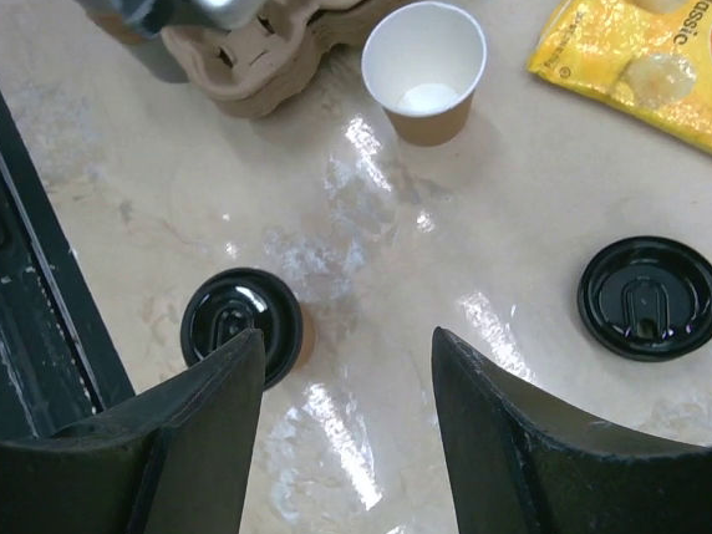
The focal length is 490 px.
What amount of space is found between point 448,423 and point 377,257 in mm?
305

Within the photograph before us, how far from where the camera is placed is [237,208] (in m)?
0.459

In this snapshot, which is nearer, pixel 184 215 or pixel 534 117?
pixel 534 117

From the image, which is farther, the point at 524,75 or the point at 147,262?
the point at 147,262

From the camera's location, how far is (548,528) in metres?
0.063

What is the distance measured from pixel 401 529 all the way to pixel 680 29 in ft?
1.462

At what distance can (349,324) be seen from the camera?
1.368 feet

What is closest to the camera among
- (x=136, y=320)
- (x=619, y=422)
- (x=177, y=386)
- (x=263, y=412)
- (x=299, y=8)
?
(x=177, y=386)

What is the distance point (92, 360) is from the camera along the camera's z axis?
1.509 ft

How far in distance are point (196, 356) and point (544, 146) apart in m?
0.322

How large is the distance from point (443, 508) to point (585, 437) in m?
0.350

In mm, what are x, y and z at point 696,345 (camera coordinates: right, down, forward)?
(228, 53, 325)

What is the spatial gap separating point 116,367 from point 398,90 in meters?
0.362

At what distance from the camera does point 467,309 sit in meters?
0.400

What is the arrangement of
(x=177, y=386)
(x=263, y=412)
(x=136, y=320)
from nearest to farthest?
(x=177, y=386), (x=263, y=412), (x=136, y=320)

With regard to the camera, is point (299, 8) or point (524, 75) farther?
point (524, 75)

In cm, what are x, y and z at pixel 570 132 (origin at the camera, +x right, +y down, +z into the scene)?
(17.8, -11.2, 40.9)

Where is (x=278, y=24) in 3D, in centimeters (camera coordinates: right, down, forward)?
(-6.5, -20.2, 41.0)

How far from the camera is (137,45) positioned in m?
0.436

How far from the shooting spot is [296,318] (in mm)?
330

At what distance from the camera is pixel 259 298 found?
326 mm

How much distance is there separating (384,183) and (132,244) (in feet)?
0.824

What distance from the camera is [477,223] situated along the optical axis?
1.349 feet
